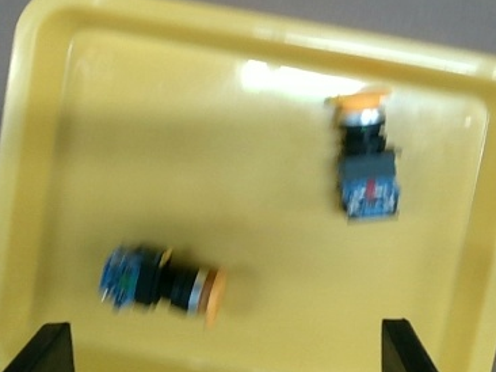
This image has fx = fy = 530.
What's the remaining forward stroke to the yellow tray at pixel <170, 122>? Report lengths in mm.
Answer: 194 mm
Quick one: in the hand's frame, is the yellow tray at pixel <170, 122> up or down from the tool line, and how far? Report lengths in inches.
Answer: up 1.9 in
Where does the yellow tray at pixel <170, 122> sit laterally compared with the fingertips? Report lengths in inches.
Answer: left 1.9 in
